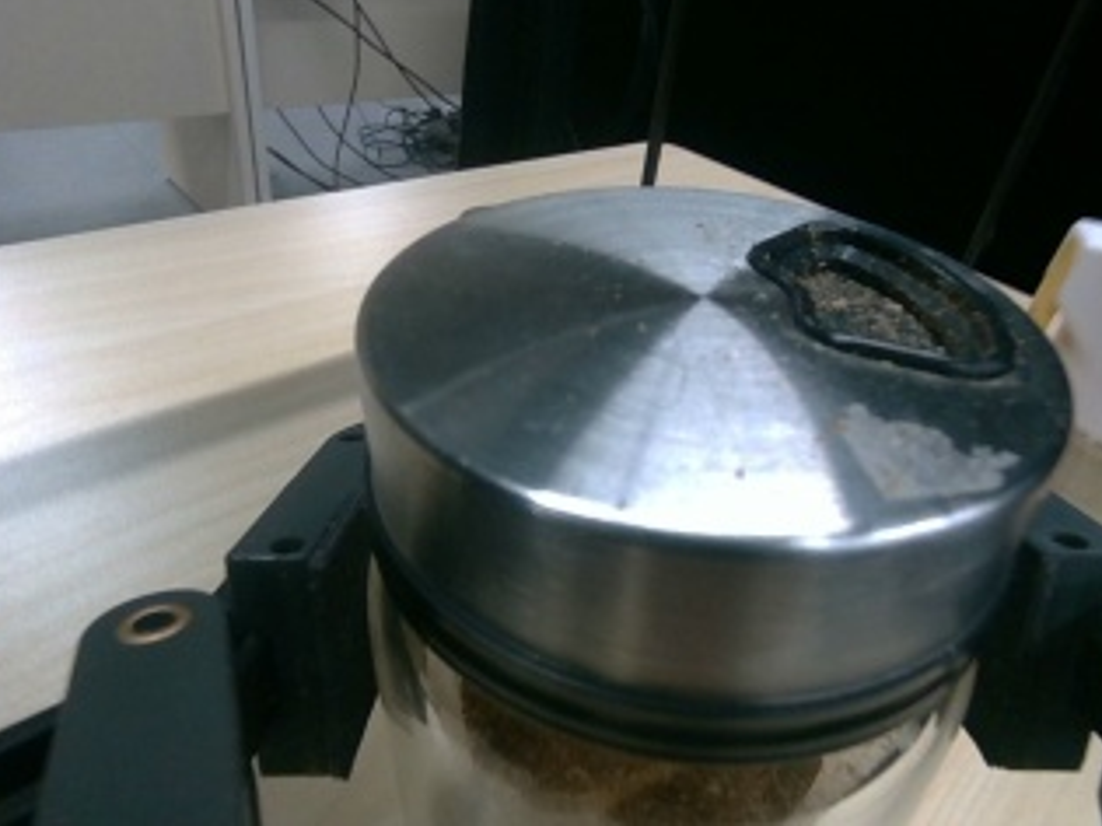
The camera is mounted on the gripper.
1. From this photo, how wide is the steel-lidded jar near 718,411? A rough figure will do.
5 cm
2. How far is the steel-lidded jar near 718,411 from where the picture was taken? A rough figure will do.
6 cm
